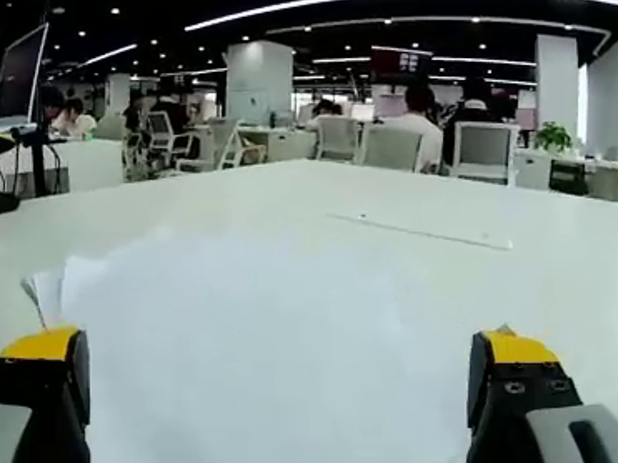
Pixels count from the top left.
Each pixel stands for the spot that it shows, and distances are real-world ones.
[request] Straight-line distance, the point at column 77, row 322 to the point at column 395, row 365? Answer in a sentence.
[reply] As the crow flies, the point at column 77, row 322 to the point at column 395, row 365 is 22.9cm.
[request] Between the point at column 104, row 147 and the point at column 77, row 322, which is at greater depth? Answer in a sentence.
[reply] Of the pair the point at column 104, row 147 and the point at column 77, row 322, the one farther out is the point at column 104, row 147.
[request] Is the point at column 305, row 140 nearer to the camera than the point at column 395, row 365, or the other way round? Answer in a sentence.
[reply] When the point at column 395, row 365 and the point at column 305, row 140 are compared by distance to the camera, the closer is the point at column 395, row 365.
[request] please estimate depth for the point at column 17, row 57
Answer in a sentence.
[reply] The image puts the point at column 17, row 57 at a depth of 59.5cm.
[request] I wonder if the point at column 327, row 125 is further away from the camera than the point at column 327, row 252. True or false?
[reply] True.
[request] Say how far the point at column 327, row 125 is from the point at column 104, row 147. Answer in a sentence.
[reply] In the real scene, the point at column 327, row 125 and the point at column 104, row 147 are separated by 262.8cm, point to point.
